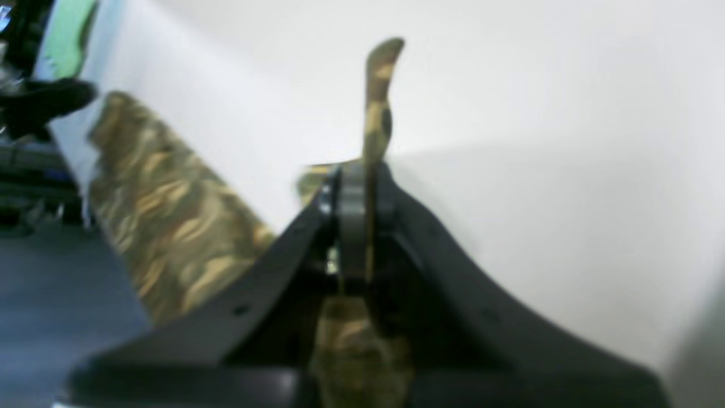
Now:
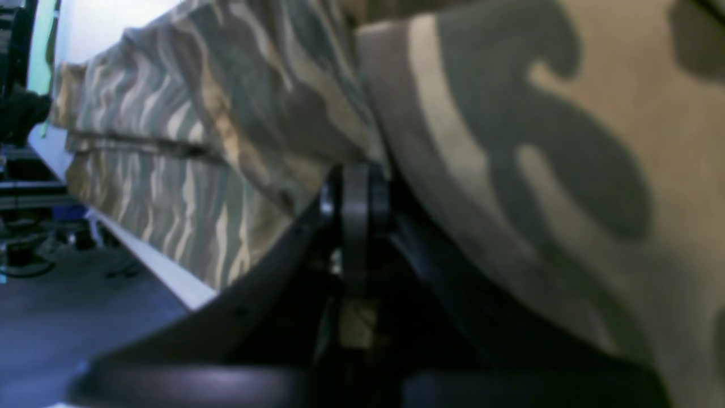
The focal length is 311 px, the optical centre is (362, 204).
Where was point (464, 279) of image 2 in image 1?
on the gripper
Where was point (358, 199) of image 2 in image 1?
moved
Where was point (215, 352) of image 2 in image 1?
on the gripper
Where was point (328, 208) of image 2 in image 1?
on the gripper
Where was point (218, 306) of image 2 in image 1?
on the gripper
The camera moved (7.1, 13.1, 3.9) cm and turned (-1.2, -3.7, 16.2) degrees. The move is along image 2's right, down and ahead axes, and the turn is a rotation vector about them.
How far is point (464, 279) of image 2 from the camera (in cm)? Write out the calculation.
Same point in image 1: it moves with the camera, so can't triangulate
Estimated depth ~ 6.7 cm
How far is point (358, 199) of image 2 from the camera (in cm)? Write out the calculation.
Same point in image 1: it moved, so can't triangulate
Estimated depth ~ 9.3 cm
